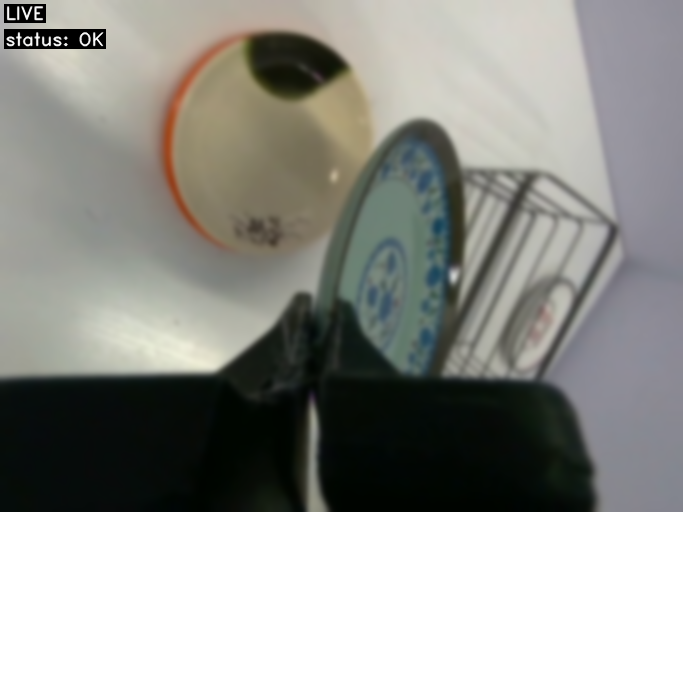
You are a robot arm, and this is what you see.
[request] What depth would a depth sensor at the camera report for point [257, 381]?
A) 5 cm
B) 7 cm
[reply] B
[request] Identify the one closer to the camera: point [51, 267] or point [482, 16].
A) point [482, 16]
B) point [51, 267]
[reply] B
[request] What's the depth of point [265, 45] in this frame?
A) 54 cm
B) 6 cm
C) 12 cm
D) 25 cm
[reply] D
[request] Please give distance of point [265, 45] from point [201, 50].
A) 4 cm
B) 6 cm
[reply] A
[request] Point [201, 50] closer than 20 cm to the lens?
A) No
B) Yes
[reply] A
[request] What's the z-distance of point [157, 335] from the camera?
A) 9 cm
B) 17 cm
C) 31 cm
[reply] C
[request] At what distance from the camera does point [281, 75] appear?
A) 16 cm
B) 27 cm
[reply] B
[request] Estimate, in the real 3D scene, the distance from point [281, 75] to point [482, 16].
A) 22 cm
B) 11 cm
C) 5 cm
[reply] A
